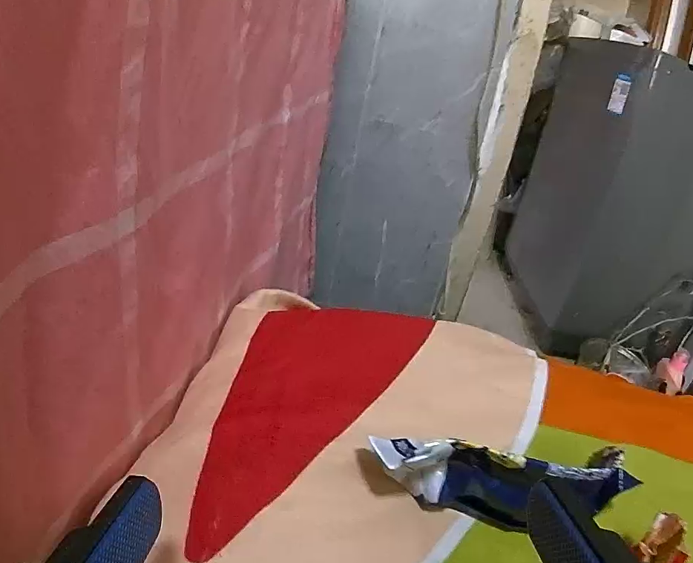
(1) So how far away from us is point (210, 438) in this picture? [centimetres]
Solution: Depth: 18.1 cm.
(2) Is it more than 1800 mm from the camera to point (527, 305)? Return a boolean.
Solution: false
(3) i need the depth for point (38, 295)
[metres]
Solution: That's 0.103 m.
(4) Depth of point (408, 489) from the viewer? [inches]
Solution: Its depth is about 6.7 in.
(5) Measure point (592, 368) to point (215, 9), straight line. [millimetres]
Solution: My estimate is 1077 mm.
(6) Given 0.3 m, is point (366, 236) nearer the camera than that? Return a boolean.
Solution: false
